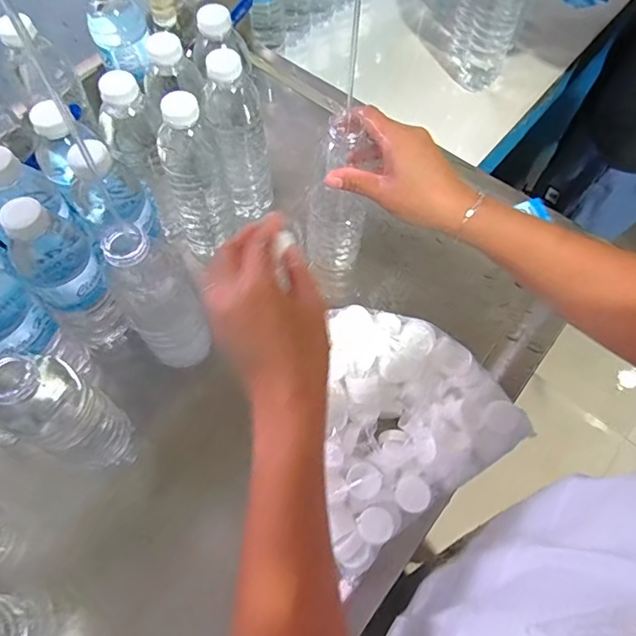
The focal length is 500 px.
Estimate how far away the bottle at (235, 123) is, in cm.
53.4
